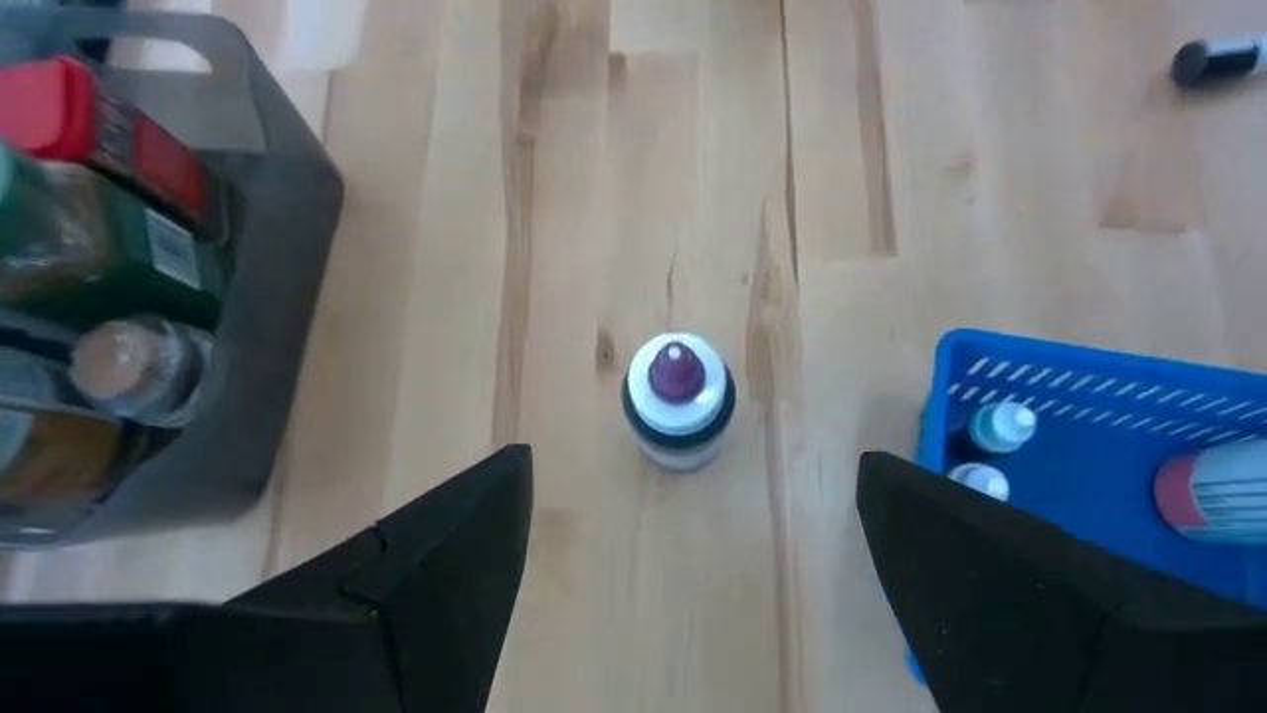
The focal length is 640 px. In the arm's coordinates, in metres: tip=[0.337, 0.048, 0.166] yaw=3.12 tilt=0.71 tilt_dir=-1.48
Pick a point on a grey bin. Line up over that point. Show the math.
Grey bin: at (278, 258)
Going straight down, the gripper lands at: (705, 546)
Error right in the image ≈ -0.173 m
Error up in the image ≈ 0.112 m
Image right, in the arm's axes = (cos(yaw), sin(yaw)) = (cos(3.12), sin(3.12)) = (-1.000, 0.022)
Image up, in the arm's axes = (-sin(yaw), cos(yaw)) = (-0.022, -1.000)
Move = error right × image right + error up × image up = -0.173 × (-1.000, 0.022) + 0.112 × (-0.022, -1.000) = (0.171, -0.116) m
New position = tip + move = (0.337, 0.048) + (0.171, -0.116) = (0.508, -0.068) m
Distance to move = √(0.171² + (-0.116)²) = 0.207 m
Lined up before the move (within 0.02 m)? 0.207 ≥ 0.02, so no
